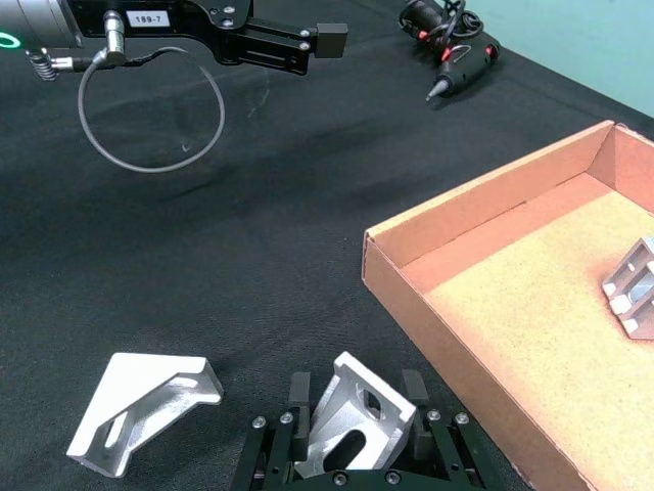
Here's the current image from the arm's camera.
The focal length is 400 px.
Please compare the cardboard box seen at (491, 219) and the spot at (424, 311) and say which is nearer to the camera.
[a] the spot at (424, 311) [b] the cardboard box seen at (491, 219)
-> a
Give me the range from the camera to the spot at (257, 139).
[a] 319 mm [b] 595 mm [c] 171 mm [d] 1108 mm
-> a
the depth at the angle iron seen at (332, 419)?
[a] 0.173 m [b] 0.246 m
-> a
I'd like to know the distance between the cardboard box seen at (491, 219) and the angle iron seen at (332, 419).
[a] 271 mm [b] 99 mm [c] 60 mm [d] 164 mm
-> d
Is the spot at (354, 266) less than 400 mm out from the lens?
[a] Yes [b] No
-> a
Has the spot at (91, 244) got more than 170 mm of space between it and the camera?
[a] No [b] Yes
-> b
